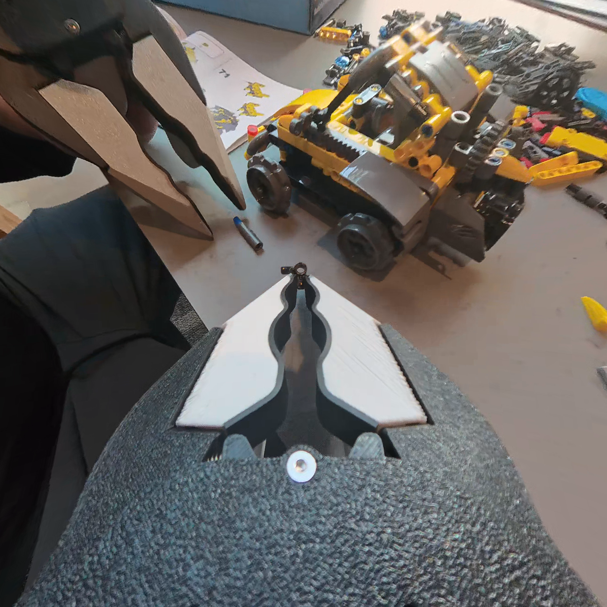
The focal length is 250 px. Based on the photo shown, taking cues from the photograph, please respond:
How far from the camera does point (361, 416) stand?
65mm

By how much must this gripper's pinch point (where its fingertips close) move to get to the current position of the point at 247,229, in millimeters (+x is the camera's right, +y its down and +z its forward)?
(-40, -38, 29)

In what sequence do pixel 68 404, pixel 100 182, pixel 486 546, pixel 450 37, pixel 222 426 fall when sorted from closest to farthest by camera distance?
pixel 486 546 < pixel 222 426 < pixel 68 404 < pixel 450 37 < pixel 100 182

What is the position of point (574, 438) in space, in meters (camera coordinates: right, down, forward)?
(0.137, 0.068, 0.129)

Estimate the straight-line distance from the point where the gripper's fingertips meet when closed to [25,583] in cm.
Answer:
26.5

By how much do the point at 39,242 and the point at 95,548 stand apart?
1.356ft

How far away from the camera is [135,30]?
141 millimetres

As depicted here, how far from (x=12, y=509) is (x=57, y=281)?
21.8 centimetres

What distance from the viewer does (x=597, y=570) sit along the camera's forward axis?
108 mm

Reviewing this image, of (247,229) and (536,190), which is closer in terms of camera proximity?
(247,229)

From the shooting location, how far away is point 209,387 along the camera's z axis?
2.85 inches

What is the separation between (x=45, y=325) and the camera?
0.852 feet

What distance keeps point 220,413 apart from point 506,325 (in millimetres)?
171

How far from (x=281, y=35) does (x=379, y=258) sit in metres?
0.37

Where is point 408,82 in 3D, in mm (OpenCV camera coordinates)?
(48, -101, 116)

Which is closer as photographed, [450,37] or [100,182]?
[450,37]

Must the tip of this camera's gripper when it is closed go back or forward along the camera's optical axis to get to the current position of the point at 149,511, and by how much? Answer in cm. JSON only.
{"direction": "back", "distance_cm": 10.8}

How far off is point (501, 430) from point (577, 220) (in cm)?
17.3

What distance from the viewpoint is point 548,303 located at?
0.528 feet

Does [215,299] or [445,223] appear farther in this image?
[215,299]

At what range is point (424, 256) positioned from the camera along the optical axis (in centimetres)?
17.8

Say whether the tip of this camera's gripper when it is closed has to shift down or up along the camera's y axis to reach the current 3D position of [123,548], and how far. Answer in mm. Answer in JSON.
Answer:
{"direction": "down", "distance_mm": 54}

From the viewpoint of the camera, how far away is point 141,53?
0.468ft

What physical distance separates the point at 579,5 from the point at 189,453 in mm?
653

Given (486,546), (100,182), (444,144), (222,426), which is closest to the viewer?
(486,546)

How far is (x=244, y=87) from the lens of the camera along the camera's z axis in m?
0.27

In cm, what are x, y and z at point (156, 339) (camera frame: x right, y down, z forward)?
(-17.5, 4.3, 30.4)
